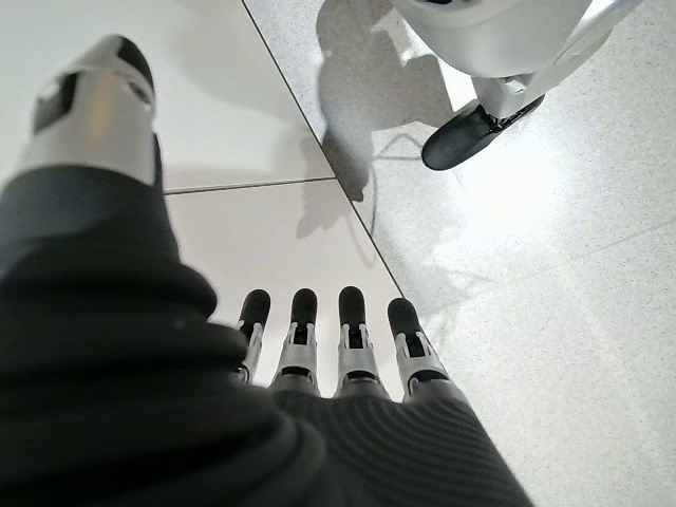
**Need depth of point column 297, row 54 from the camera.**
608 mm

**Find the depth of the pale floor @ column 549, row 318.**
575 mm

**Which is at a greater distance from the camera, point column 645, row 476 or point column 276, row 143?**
point column 645, row 476

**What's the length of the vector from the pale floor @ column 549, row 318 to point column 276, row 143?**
538 mm

